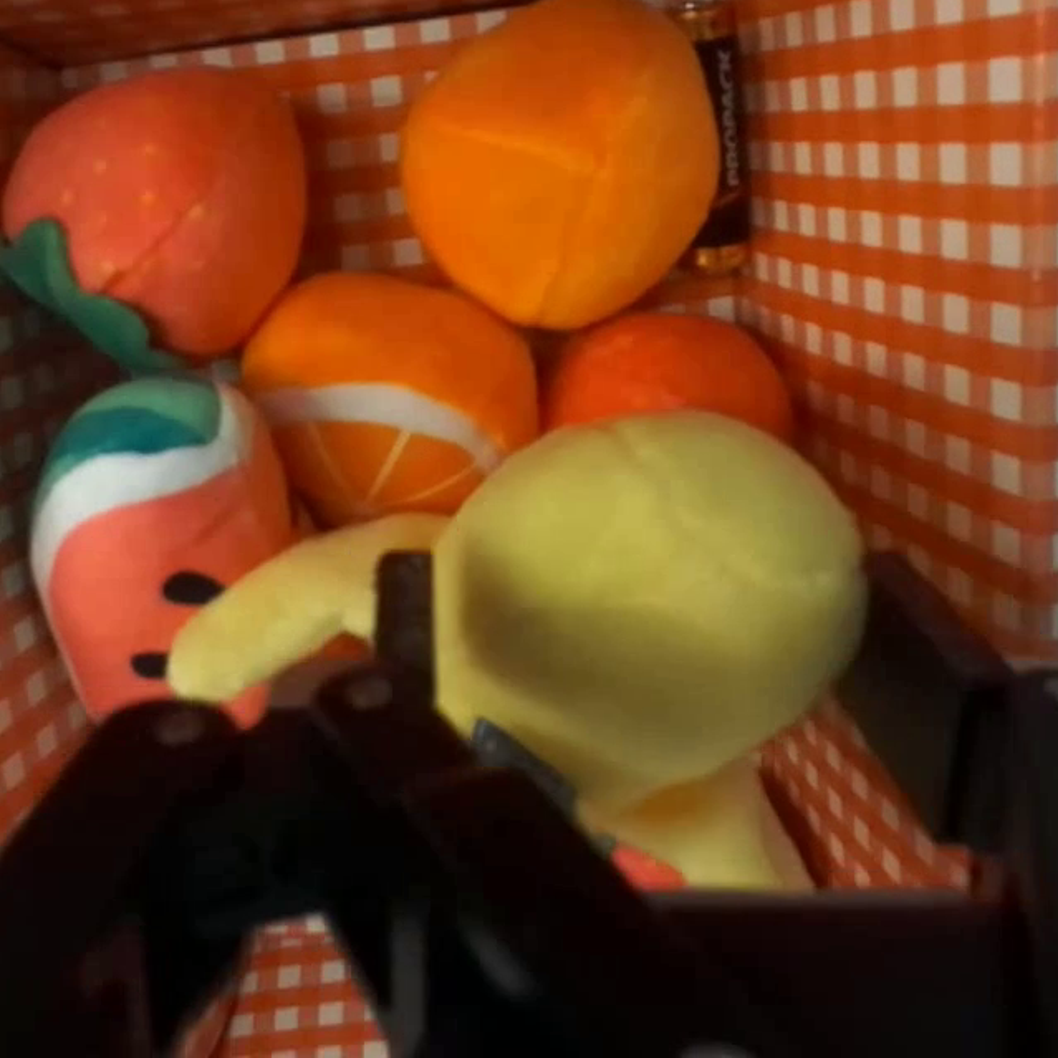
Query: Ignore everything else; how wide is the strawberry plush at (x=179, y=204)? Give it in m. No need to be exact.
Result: 0.05
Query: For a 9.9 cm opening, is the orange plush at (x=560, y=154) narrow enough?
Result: yep
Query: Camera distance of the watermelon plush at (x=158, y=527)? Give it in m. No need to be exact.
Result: 0.19
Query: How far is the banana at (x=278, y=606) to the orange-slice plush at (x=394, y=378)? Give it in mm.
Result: 44
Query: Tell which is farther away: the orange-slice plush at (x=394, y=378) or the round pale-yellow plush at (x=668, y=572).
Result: orange-slice plush
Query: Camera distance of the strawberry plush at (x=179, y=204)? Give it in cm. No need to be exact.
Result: 19
